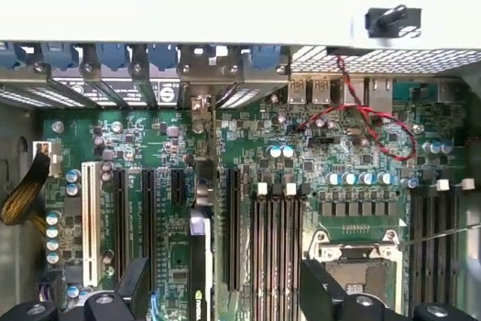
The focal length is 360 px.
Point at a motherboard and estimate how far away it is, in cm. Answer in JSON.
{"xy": [312, 192], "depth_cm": 27.0}
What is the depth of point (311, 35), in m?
0.114
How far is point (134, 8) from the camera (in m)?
0.110
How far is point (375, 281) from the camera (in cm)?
27.4
